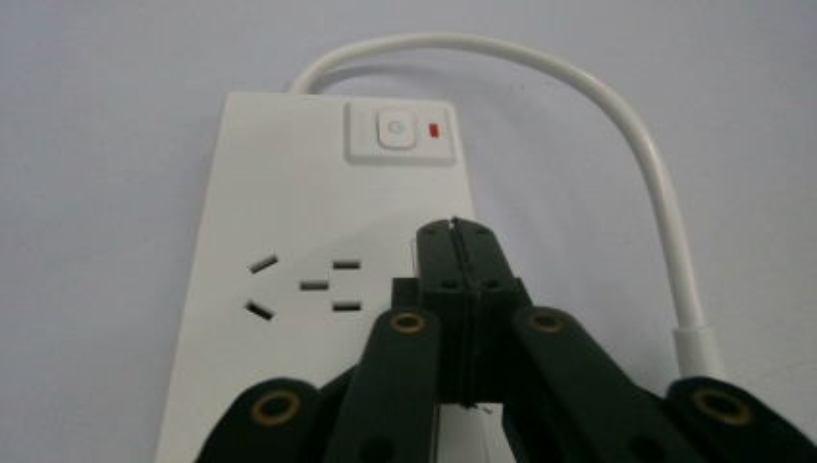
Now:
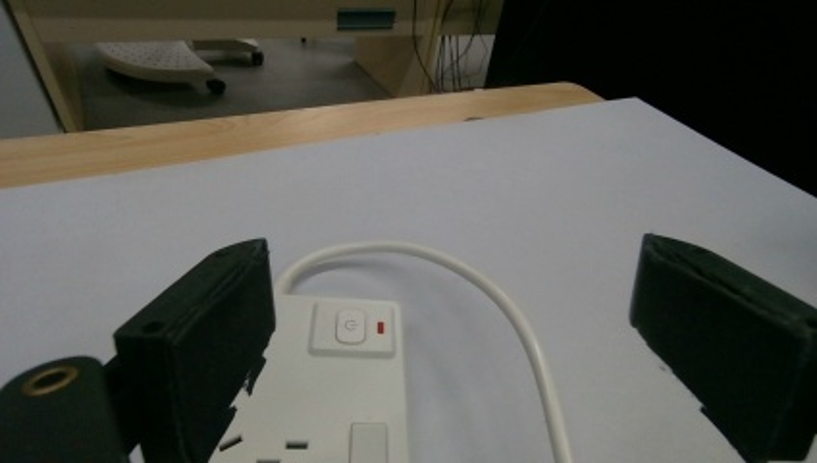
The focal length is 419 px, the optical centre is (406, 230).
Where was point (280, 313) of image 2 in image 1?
[303, 116]
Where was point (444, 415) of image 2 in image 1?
[510, 237]
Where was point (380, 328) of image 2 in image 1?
[434, 131]
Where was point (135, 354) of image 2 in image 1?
on the gripper
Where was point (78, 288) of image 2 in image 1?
[40, 99]
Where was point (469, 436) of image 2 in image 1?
[541, 259]
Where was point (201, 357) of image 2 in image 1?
on the gripper
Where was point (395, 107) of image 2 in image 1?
out of view
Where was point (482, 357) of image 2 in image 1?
[551, 174]
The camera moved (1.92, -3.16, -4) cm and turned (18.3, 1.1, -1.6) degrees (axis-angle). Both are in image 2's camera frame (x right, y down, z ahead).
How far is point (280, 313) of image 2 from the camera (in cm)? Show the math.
Same point in image 1: (303, 116)
Lens distortion: small
Without the rotation = (303, 116) rotated by (-18.3, -1.1, 1.6) degrees = (299, 249)
Shift in y = 249 - 313 = -64 px
Pixels from centre = 249 - 230 = 19 px
Depth = (focal length * move down - pixels from centre * move ahead) / shift = (419 * (-3.16) - 19 * (-4)) / (-64) = (-1324.04 - (-76)) / (-64) = -1248.04 / (-64) = 19.5 cm
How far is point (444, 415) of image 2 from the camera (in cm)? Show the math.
Same point in image 1: (510, 237)
Lens distortion: small
Without the rotation = (510, 237) rotated by (-18.3, -1.1, 1.6) degrees = (505, 379)
Shift in x = 505 - 444 = 61 px
Pixels from centre = 505 - 406 = 99 px
Depth = (focal length * move right - pixels from centre * move ahead) / shift = (419 * 1.92 - 99 * (-4)) / 61 = (804.48 - (-396)) / 61 = 1200.48 / 61 = 19.7 cm
